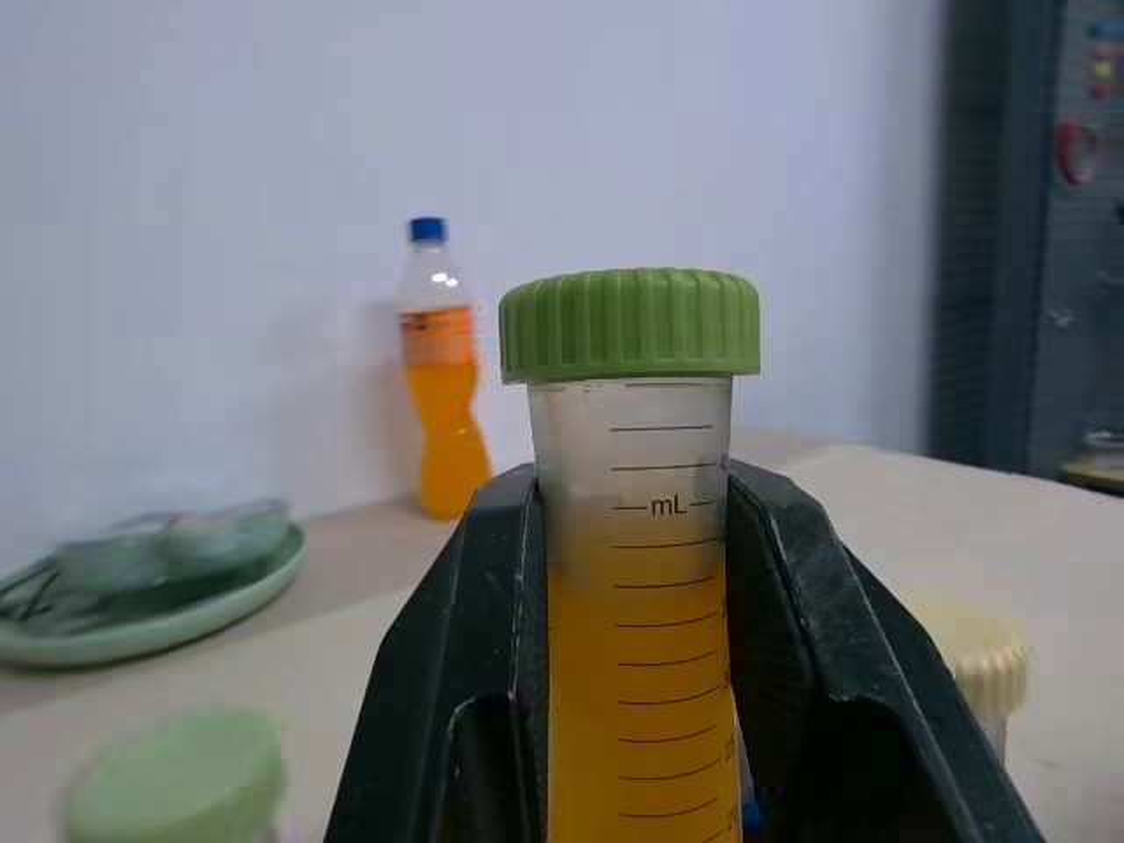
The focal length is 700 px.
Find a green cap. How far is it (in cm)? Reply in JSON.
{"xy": [610, 324], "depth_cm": 7.9}
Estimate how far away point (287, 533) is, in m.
0.506
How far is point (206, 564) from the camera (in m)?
0.416
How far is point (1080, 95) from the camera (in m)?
0.918
